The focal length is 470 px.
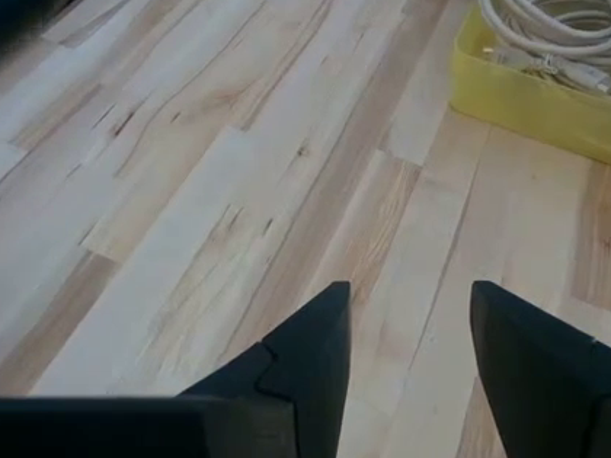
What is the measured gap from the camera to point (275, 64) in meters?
0.471

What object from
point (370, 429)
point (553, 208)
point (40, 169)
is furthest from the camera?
point (40, 169)

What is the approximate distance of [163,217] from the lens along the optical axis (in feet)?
1.265

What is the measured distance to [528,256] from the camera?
35.1cm

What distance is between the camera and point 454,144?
412 millimetres

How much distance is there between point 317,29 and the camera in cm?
49.7

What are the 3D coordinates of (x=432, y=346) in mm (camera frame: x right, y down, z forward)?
(89, 82, 321)

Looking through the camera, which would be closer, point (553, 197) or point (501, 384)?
point (501, 384)

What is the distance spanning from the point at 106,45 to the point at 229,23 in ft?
0.395

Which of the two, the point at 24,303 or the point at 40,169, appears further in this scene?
the point at 40,169

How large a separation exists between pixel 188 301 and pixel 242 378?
29.5cm

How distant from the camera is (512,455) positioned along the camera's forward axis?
80mm

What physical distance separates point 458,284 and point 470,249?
0.033m

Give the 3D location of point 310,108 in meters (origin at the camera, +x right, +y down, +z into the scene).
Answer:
(0.006, -0.112, 0.440)

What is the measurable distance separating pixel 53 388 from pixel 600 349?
13.30 inches

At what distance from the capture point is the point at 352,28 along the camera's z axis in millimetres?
498

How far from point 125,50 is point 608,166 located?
47.3 cm

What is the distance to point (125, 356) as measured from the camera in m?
0.331

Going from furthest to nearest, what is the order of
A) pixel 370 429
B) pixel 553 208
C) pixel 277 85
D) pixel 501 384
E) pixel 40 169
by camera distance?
pixel 277 85 → pixel 40 169 → pixel 553 208 → pixel 370 429 → pixel 501 384

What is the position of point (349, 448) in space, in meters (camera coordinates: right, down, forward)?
(0.028, 0.137, 0.293)

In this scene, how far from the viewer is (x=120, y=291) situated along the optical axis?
14.00 inches

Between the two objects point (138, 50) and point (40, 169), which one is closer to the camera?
point (40, 169)

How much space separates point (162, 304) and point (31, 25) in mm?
345
